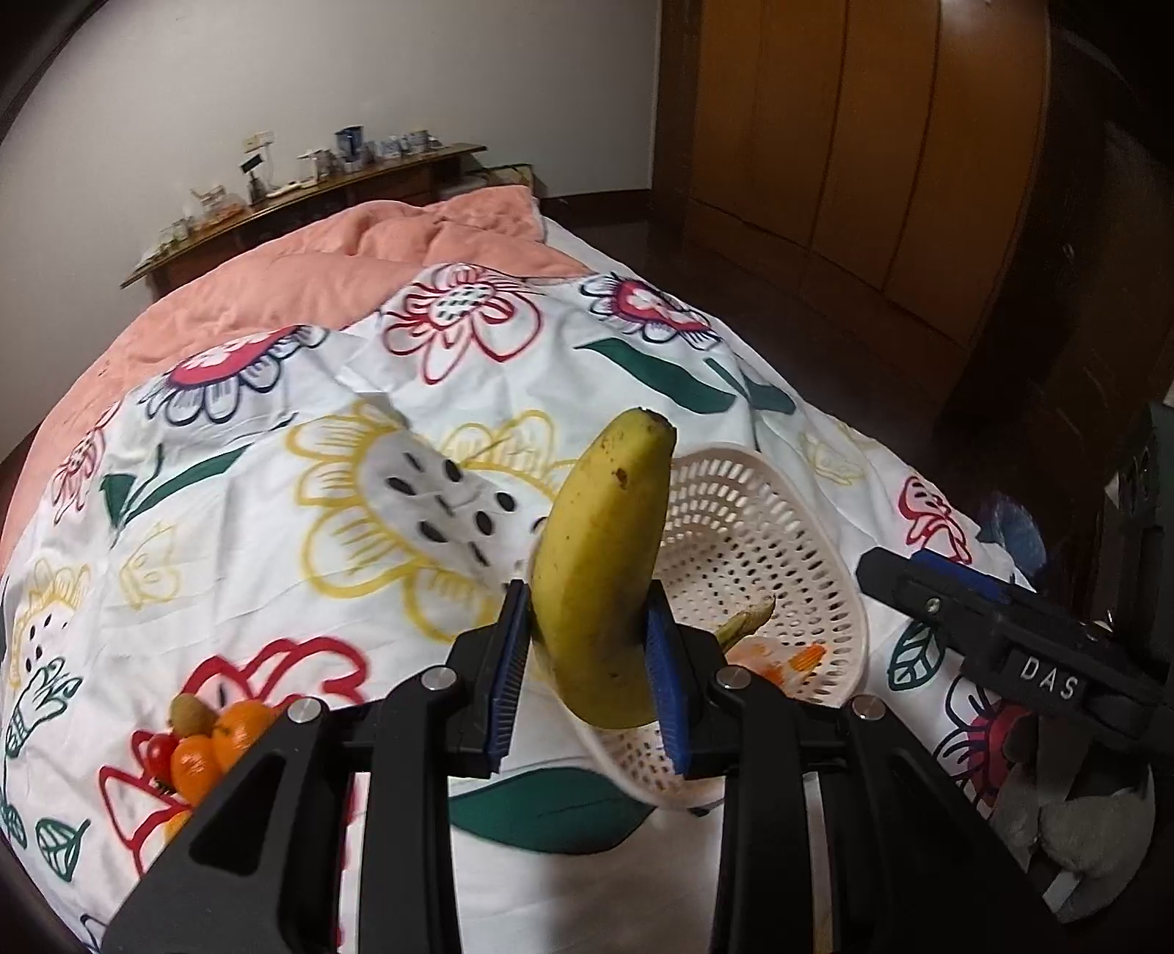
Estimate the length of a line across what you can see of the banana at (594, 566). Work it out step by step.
True span ≈ 2.8 cm
Edge pixels: (533, 562), (652, 570)
Span in pixels = √((652 - 533)² + (570 - 562)²) = 119 px
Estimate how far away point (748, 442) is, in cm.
34.5
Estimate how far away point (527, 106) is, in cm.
205.2
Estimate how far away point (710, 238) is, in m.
1.953
